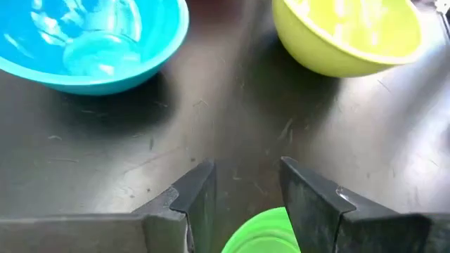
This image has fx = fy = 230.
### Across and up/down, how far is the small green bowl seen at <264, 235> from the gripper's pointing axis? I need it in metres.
Right: 0.020 metres; down: 0.089 metres

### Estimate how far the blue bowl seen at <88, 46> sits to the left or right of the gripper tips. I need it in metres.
Left: 0.150 metres

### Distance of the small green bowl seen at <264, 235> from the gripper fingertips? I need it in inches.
4.0 inches

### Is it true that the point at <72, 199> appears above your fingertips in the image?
No

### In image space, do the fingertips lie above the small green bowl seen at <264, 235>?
Yes

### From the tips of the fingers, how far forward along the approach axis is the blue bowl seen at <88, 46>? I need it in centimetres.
14.5 centimetres

